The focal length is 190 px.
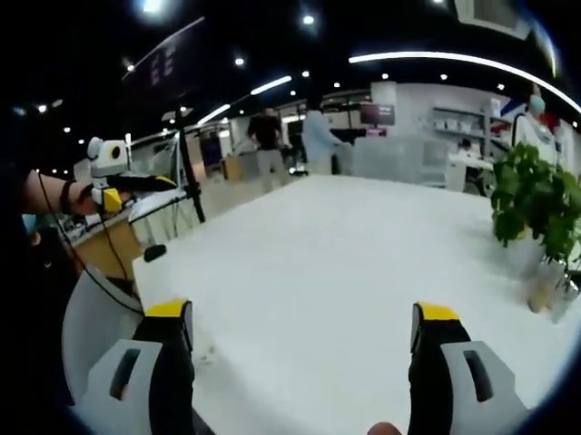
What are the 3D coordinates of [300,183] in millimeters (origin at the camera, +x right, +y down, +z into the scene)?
(12, -219, 1128)

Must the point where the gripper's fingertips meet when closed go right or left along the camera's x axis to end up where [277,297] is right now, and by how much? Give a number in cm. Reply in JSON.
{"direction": "left", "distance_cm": 5.2}

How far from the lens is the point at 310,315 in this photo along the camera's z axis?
0.30 meters

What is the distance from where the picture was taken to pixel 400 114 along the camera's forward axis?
12.783 ft

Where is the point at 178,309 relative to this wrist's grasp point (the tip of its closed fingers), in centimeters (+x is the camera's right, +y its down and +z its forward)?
(-7.7, -0.7, -4.7)

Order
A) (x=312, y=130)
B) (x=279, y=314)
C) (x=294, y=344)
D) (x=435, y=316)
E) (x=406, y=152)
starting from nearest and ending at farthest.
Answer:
1. (x=435, y=316)
2. (x=294, y=344)
3. (x=279, y=314)
4. (x=406, y=152)
5. (x=312, y=130)

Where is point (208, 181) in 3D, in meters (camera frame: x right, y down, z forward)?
(-2.748, -1.175, 5.307)

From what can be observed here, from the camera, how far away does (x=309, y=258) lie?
45.0 cm

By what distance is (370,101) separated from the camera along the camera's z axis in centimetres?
435.7

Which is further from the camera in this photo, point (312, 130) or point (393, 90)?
point (393, 90)

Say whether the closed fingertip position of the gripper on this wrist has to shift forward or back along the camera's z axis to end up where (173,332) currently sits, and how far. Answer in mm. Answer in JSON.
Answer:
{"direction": "back", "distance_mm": 65}

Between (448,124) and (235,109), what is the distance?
5.98 metres

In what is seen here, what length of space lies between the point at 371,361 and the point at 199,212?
90.2 cm

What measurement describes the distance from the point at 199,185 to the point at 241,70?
390.8 centimetres

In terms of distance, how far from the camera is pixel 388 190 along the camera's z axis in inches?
33.48

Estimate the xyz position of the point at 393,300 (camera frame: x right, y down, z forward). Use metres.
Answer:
(0.169, 0.144, 0.293)

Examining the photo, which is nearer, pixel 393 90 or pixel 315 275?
pixel 315 275

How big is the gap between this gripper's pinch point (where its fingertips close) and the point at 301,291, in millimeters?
240

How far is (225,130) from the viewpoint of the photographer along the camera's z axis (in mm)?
5191

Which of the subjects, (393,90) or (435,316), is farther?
(393,90)

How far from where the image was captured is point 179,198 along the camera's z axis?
62.0 cm

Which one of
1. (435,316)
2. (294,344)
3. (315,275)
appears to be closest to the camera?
(435,316)

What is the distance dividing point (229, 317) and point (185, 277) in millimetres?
200

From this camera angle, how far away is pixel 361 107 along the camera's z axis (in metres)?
2.47

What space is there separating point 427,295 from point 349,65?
484.4 cm

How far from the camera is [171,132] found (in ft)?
15.30

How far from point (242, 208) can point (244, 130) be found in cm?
550.9
